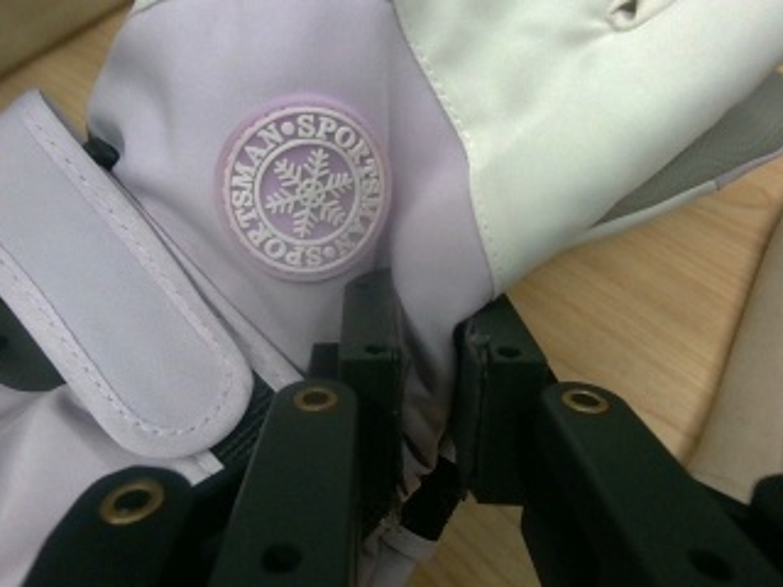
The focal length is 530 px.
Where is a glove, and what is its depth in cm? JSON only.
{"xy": [351, 138], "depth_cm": 7.8}
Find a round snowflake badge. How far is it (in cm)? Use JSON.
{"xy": [304, 201], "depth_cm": 7.9}
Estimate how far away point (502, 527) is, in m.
0.139
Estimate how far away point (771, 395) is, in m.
0.153
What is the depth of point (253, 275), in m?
0.081
